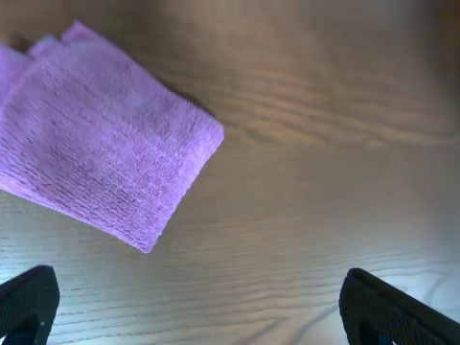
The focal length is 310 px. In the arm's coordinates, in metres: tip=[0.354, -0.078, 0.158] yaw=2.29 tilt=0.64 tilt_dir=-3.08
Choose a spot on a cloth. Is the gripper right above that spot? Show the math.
Cloth: pixel (82, 134)
Spot straight below the gripper: (114, 227)
Gap right in the image: about -0.023 m
Gap up in the image: about 0.062 m
Image right, in the arm's axes = (cos(yaw), sin(yaw)) = (cos(2.29), sin(2.29)) = (-0.659, 0.752)
Image up, in the arm's axes = (-sin(yaw), cos(yaw)) = (-0.752, -0.659)
Move = gap right * image right + gap up * image up = -0.023 * (-0.659, 0.752) + 0.062 * (-0.752, -0.659) = (-0.031, -0.058) m
Goal = tip + move = (0.354, -0.078) + (-0.031, -0.058) = (0.323, -0.136) m
Distance to move = sqrt((-0.031)^2 + (-0.058)^2) = 0.066 m
Lined up (within 0.02 m)? 0.066 >= 0.02, so no
